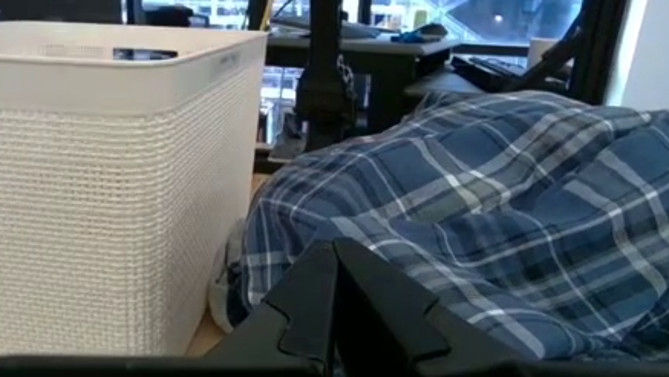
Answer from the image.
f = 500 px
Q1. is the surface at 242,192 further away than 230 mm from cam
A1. yes

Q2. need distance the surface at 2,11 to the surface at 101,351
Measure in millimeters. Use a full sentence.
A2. A straight line from the surface at 2,11 to the surface at 101,351 would be 3200 mm long.

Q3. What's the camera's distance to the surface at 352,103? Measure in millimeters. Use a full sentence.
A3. The z-distance from the camera to the surface at 352,103 is 741 mm.

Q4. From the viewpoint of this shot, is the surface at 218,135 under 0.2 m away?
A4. no

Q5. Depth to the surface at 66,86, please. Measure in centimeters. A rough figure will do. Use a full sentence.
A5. From where the picture was taken, the surface at 66,86 is about 22 cm away.

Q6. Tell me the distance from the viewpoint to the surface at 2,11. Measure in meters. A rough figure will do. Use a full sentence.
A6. In camera coordinates, the surface at 2,11 has a depth of 2.67 m.

